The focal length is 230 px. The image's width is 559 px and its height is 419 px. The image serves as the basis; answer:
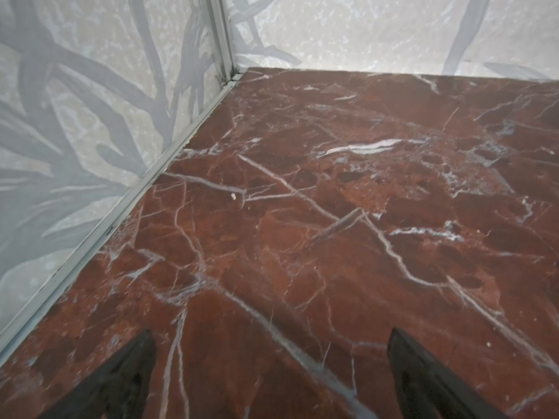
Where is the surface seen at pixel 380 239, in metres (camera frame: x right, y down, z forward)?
(0.084, 0.023, 0.199)

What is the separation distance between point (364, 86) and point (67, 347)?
0.43m

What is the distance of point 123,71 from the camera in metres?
0.29

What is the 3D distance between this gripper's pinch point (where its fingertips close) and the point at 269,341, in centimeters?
7.1

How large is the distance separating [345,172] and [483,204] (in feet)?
0.40

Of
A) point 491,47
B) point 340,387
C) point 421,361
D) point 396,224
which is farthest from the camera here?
point 491,47

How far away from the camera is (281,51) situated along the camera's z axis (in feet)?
1.44

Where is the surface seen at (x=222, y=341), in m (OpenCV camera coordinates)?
(-0.039, 0.084, 0.159)

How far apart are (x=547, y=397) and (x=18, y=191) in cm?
41.9

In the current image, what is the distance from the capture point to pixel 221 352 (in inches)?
6.10

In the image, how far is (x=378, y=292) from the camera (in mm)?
173

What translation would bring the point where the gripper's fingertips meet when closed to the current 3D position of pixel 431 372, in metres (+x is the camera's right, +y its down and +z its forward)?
(0.049, -0.005, -0.023)

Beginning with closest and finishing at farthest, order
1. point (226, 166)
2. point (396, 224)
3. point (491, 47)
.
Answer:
1. point (396, 224)
2. point (226, 166)
3. point (491, 47)

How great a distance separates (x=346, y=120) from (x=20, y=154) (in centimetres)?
34.8

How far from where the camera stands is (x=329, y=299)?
0.565 ft

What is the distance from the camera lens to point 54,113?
0.756 feet

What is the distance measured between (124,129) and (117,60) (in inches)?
2.98

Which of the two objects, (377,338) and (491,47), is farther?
(491,47)

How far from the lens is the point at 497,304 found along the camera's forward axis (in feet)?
0.54

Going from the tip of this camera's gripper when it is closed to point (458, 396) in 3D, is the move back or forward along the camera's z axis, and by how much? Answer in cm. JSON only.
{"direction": "back", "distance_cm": 3.1}

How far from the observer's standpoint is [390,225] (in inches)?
8.16

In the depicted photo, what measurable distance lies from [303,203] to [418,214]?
10.1 cm

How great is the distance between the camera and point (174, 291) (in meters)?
0.18

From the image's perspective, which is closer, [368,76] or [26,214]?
[26,214]

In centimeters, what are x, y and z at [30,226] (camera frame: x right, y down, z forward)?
(-25.1, 1.6, 22.8)

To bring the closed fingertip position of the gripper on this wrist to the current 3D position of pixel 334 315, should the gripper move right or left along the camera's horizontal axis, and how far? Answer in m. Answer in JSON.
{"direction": "right", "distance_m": 0.042}

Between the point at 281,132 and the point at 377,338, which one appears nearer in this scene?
the point at 377,338
